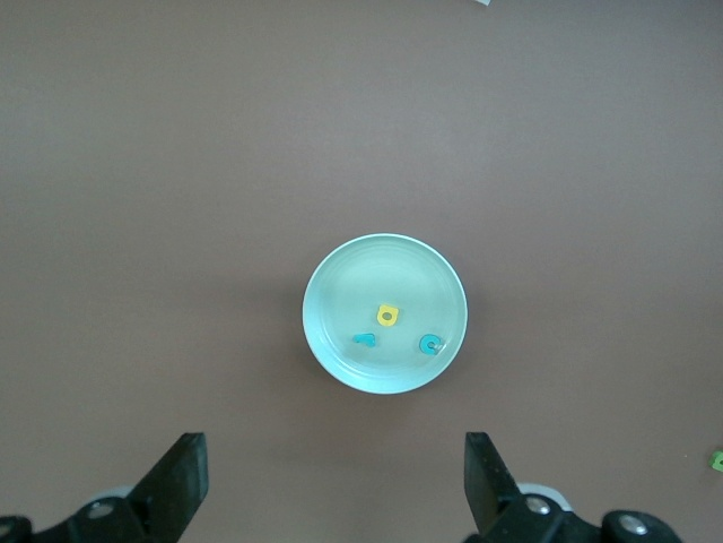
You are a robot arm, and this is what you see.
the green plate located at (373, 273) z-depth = 21.3 inches
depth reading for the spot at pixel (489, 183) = 20.6 inches
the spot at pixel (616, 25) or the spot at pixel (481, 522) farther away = the spot at pixel (616, 25)
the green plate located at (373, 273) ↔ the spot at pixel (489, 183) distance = 6.9 inches
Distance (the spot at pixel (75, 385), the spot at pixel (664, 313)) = 30.4 inches
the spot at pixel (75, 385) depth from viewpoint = 23.1 inches
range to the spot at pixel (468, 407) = 22.3 inches
